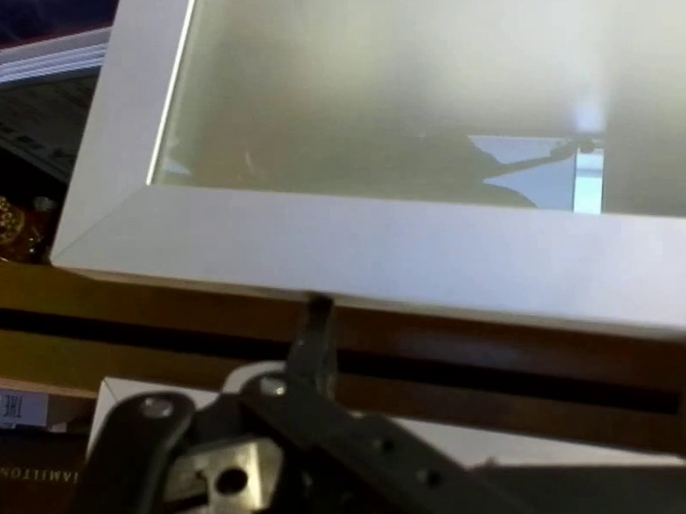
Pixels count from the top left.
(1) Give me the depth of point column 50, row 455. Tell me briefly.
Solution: Close to 38.6 centimeters.
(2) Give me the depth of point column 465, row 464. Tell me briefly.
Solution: Close to 16.0 centimeters.
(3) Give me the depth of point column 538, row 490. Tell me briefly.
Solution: Close to 8.8 centimeters.
